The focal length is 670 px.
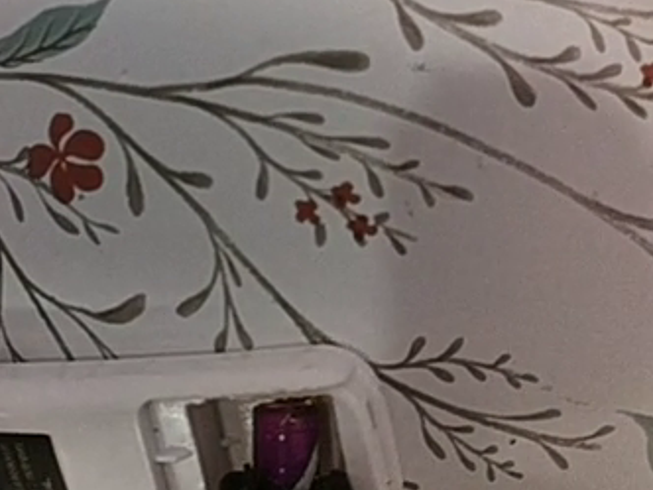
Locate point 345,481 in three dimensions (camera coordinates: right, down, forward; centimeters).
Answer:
(0.3, 3.4, 9.2)

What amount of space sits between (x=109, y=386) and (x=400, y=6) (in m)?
0.070

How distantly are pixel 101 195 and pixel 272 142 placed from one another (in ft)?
0.102

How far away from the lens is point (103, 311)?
0.368 feet

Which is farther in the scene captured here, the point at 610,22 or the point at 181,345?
the point at 181,345

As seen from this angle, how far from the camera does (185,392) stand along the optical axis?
3.73 inches

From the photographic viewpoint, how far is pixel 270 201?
0.101 meters

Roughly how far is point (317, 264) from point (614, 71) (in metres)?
0.052

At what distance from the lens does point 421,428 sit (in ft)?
0.345

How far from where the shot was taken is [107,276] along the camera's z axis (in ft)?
0.362

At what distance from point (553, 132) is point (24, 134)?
3.41 inches

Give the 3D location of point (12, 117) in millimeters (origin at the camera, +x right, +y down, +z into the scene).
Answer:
(-55, -21, 107)

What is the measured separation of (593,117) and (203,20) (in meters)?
0.059

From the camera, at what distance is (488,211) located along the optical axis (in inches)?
3.75

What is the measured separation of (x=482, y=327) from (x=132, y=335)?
0.058m

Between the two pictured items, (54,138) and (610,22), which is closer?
(610,22)

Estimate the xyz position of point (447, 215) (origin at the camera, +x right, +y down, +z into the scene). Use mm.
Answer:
(18, -4, 96)

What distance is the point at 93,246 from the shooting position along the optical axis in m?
0.110

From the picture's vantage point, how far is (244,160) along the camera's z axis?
101 mm

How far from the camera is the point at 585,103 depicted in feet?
0.291
